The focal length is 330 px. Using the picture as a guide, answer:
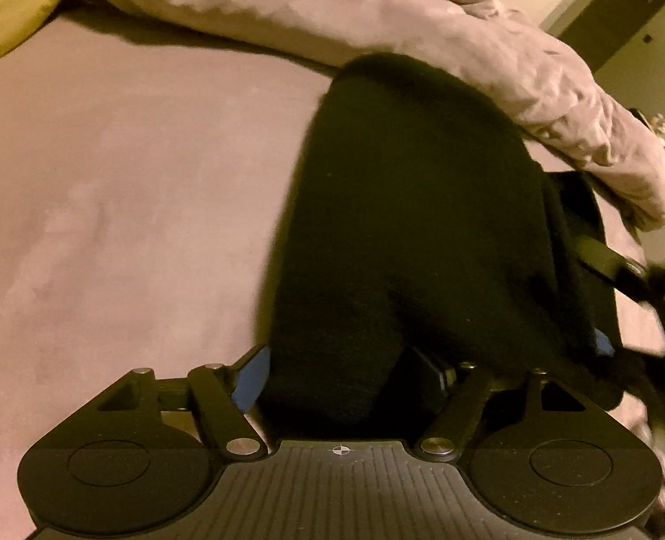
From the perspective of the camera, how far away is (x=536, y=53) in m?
0.346

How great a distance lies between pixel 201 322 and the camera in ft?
0.566

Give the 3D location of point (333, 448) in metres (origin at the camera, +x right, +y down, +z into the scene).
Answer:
(0.000, 0.038, 0.062)

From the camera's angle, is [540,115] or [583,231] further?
[540,115]

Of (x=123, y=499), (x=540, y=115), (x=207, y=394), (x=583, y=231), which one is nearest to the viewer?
(x=123, y=499)

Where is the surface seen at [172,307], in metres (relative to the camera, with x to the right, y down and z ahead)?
(-0.091, 0.021, 0.170)

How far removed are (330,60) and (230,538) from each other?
0.386 metres

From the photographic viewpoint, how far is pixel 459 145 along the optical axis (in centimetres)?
21.1

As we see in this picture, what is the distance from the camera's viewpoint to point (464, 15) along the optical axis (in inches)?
12.31

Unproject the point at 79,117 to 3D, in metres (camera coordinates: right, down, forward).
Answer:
(-0.212, -0.127, 0.191)

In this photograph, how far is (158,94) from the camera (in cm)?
22.6

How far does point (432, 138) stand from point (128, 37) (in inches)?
13.51

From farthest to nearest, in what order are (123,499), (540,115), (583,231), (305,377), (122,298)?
1. (540,115)
2. (583,231)
3. (122,298)
4. (305,377)
5. (123,499)

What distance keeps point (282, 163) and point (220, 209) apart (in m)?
0.064

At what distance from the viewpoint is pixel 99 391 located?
135mm

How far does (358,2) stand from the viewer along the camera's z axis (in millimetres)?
271

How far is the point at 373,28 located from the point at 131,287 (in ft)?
1.105

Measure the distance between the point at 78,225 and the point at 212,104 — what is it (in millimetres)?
148

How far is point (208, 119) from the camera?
23.2 cm

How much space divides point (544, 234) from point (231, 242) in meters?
0.214

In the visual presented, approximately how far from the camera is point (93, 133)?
0.628ft

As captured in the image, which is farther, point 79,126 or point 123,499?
point 79,126

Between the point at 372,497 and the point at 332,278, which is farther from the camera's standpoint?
the point at 332,278
